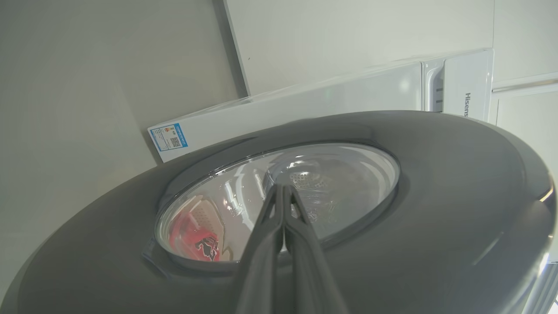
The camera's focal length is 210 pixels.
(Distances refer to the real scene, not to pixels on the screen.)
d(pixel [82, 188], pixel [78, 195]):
2 cm
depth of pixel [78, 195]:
46 cm
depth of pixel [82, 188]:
47 cm
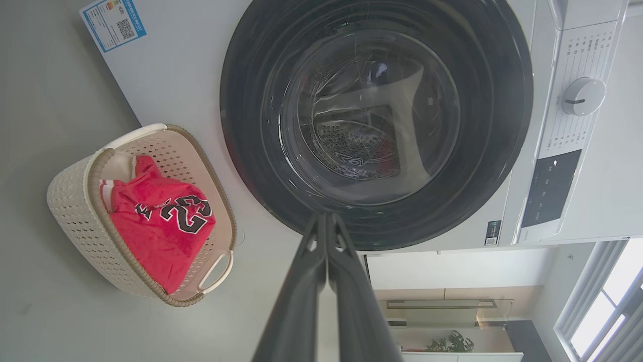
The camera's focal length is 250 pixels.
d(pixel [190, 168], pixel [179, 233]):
13 cm
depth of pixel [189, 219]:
34 cm
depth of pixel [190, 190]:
35 cm
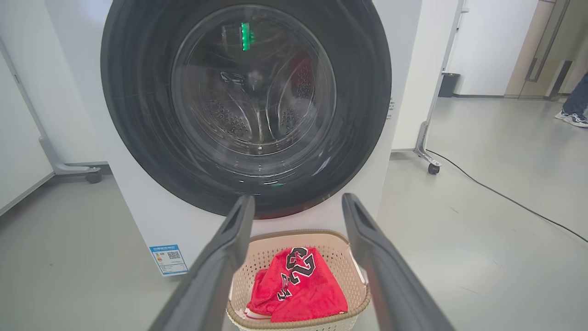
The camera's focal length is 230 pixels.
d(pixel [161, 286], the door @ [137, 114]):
40 cm
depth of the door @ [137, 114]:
37 cm
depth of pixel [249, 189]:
46 cm
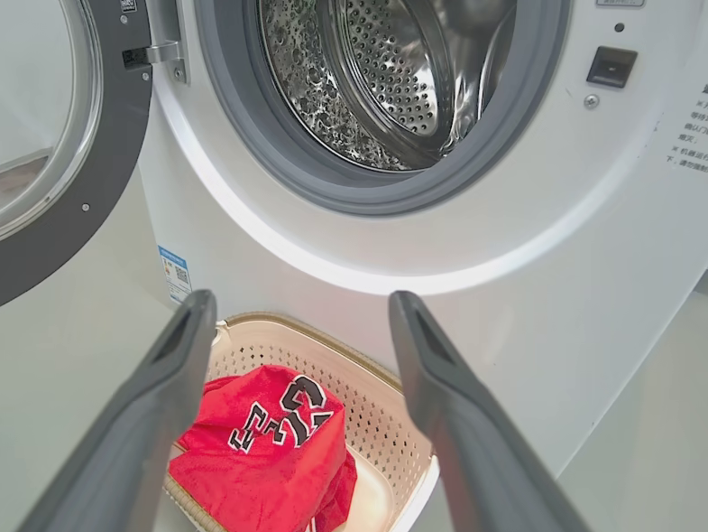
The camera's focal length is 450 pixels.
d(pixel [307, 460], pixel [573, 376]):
23 cm
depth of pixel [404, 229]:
42 cm
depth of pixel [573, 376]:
38 cm
